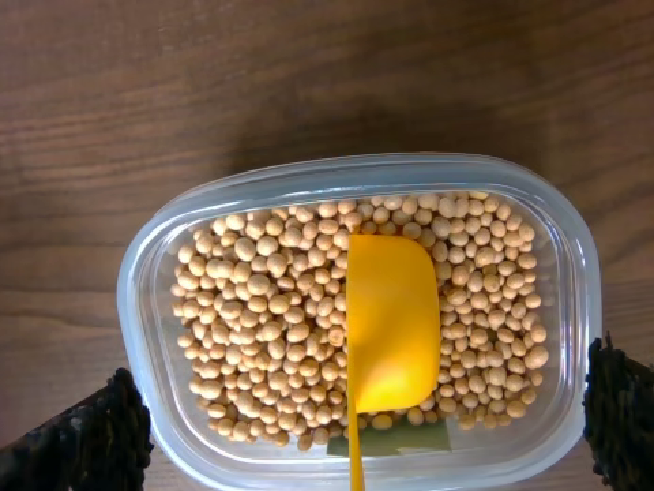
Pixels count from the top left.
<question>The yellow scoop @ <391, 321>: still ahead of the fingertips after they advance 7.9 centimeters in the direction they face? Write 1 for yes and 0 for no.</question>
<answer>0</answer>
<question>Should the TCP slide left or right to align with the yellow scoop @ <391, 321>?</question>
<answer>right</answer>
